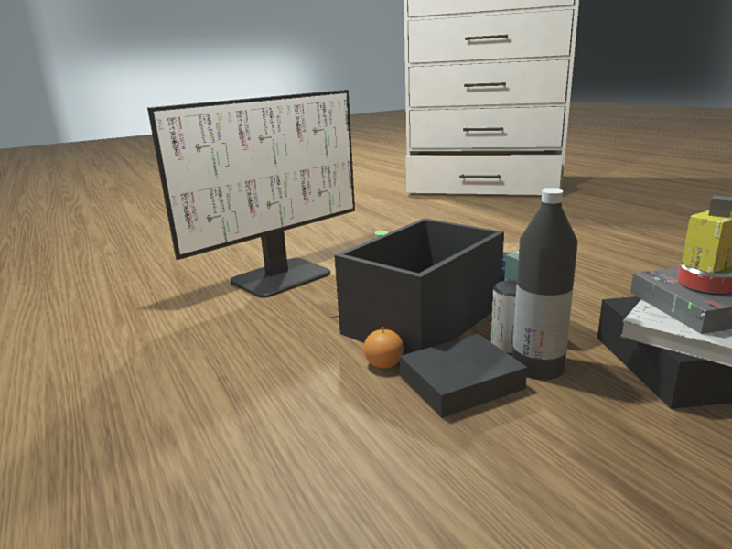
What is the distance between the camera and the block at [720, 206] (centimeters)?
=> 80.2 centimetres
Find the distance between the monitor at [254, 177] and the camera. [centimeters]
=> 125.0 centimetres
Estimate the distance that separates the bottle at [544, 289] and the block at [720, 206]. [centimeters]
=> 28.5 centimetres
